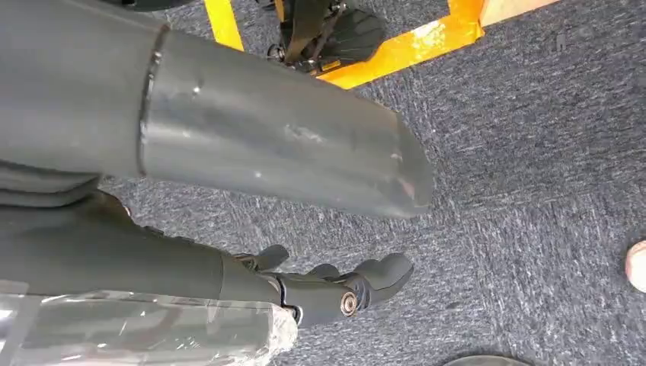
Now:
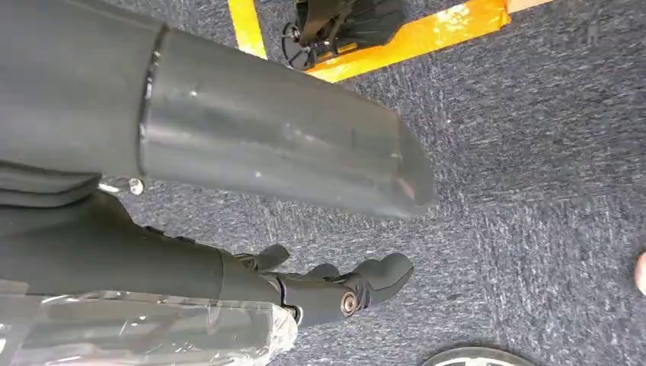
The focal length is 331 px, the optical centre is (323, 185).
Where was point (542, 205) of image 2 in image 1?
[531, 207]
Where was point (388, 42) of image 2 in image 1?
[370, 58]
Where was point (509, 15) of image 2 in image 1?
[482, 28]
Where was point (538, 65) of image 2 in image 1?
[514, 74]
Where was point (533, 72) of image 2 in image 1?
[510, 79]
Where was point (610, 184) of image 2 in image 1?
[592, 183]
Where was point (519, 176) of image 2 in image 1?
[506, 180]
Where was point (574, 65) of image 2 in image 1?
[548, 72]
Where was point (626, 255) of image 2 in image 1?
[615, 250]
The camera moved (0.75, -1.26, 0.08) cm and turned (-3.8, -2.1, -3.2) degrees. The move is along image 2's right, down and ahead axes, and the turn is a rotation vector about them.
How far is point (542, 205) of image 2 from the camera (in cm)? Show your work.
Same point in image 1: (531, 207)
Lens distortion: small
With the camera's turn undone = (531, 207) rotated by (3.8, 2.1, 3.2) degrees = (547, 197)
Shift in y = 197 - 205 = -8 px, too small to triangulate
Estimated depth ≈ 56.5 cm
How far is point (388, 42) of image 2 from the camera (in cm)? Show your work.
Same point in image 1: (370, 58)
Lens distortion: small
With the camera's turn undone = (370, 58) rotated by (3.8, 2.1, 3.2) degrees = (392, 35)
Shift in y = 35 - 42 = -7 px, too small to triangulate
Estimated depth ≈ 60.4 cm
